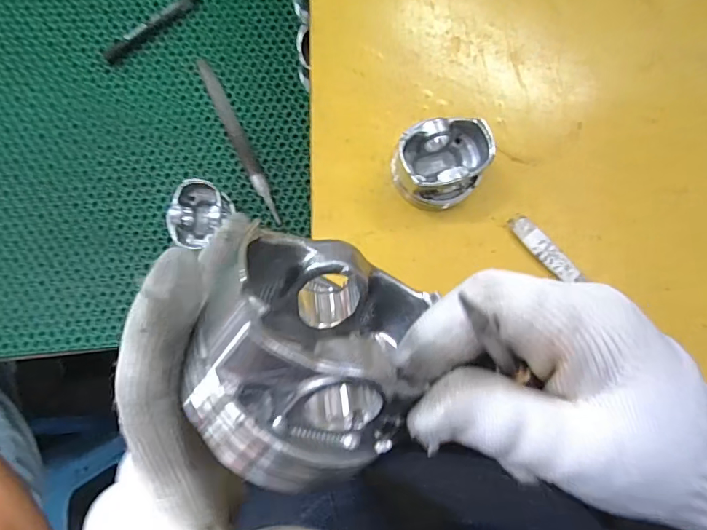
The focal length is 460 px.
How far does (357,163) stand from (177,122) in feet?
0.979

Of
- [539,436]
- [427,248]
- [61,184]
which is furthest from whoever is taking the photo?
[61,184]

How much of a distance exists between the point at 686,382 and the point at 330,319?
0.114 metres

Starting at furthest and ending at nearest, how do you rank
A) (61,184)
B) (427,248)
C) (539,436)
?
(61,184), (427,248), (539,436)

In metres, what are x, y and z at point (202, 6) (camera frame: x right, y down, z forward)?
(-0.200, -0.341, 0.613)

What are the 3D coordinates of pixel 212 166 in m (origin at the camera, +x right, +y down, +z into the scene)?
(-0.180, -0.126, 0.593)

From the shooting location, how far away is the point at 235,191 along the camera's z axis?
591 mm

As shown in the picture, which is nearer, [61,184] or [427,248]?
[427,248]

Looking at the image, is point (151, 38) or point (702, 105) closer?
point (702, 105)

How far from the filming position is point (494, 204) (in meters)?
0.441

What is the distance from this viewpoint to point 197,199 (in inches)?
22.28

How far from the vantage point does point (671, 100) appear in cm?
46.2

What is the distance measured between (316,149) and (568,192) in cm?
24.8

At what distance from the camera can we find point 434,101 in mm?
447

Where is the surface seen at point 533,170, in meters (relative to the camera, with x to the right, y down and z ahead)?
(0.175, -0.092, 0.449)

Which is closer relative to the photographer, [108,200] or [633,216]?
[633,216]

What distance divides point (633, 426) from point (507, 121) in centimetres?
37.2

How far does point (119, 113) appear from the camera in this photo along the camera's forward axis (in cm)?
59.5

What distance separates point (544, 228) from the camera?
1.455ft

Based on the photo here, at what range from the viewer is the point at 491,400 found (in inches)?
5.51

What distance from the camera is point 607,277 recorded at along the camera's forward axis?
1.456 feet

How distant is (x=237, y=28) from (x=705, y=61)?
543 mm

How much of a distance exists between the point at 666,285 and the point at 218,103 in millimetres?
555
